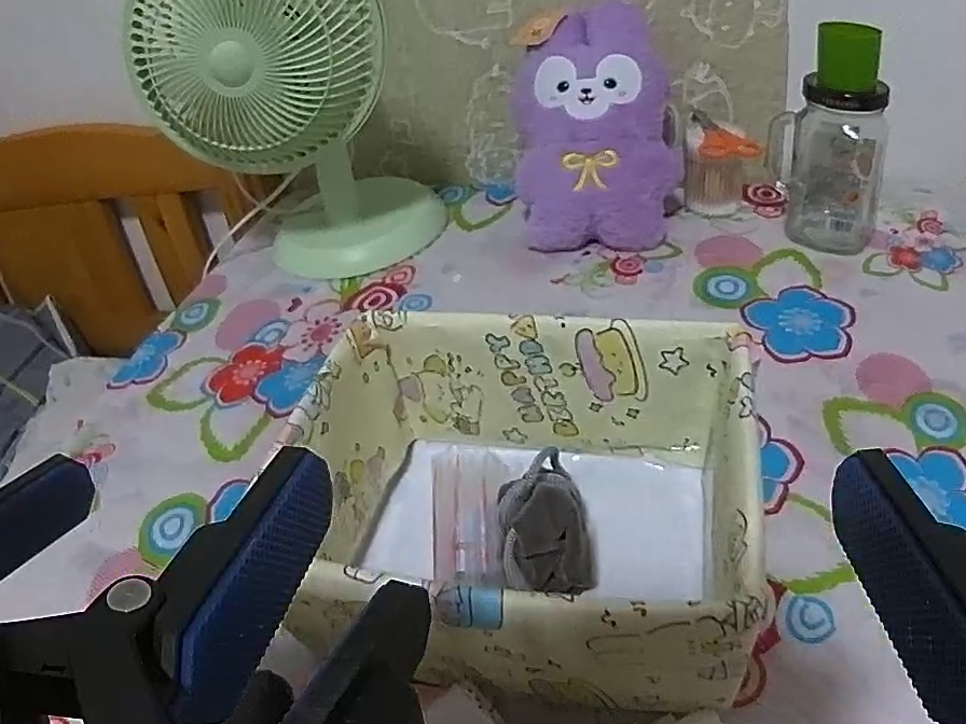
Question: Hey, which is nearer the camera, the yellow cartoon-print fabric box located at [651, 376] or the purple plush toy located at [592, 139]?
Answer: Comparing how far the yellow cartoon-print fabric box located at [651, 376] and the purple plush toy located at [592, 139] are from the camera, the nearer is the yellow cartoon-print fabric box.

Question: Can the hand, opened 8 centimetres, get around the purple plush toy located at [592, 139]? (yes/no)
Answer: no

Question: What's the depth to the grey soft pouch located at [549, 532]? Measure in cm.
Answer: The distance between the lens and the grey soft pouch located at [549, 532] is 26 centimetres.

